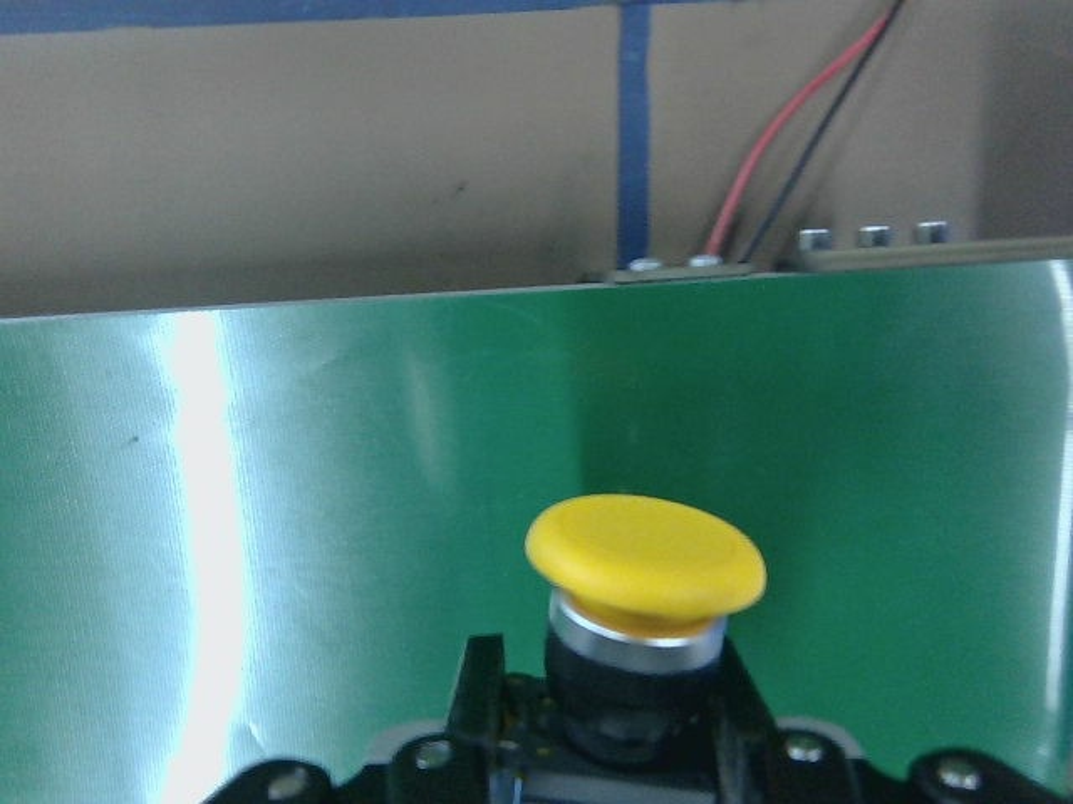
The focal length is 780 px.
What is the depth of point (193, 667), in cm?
20.7
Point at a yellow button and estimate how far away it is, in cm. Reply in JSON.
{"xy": [646, 565], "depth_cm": 13.5}
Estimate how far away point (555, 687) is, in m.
0.138
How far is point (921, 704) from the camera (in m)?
0.208
